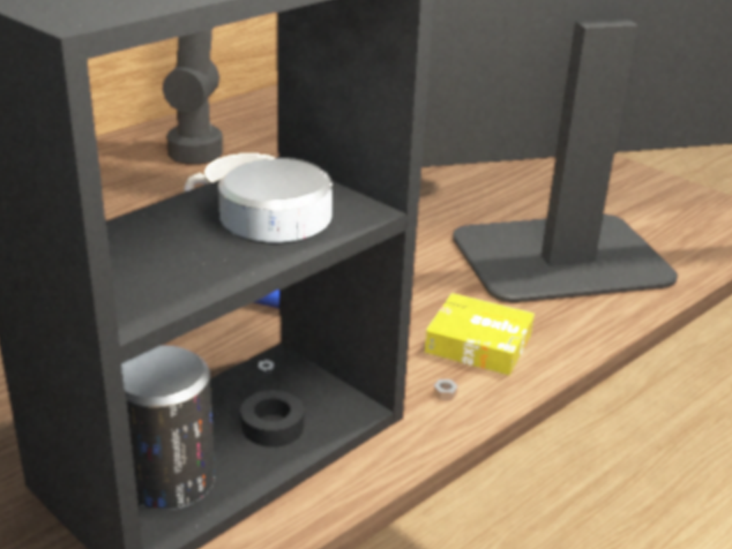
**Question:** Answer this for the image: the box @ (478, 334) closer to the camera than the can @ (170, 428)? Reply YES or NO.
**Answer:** NO

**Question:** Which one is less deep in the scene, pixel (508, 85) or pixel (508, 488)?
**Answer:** Of pixel (508, 85) and pixel (508, 488), the one in front from the camera's view is pixel (508, 85).

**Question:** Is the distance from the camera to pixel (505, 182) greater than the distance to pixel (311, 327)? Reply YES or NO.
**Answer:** YES

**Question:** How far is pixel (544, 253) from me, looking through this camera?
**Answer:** From the lens, pixel (544, 253) is about 44.2 inches away.

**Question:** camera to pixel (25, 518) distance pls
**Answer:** Pixel (25, 518) sits 29.6 inches from the camera.

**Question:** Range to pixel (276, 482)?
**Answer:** Pixel (276, 482) sits 30.8 inches from the camera.

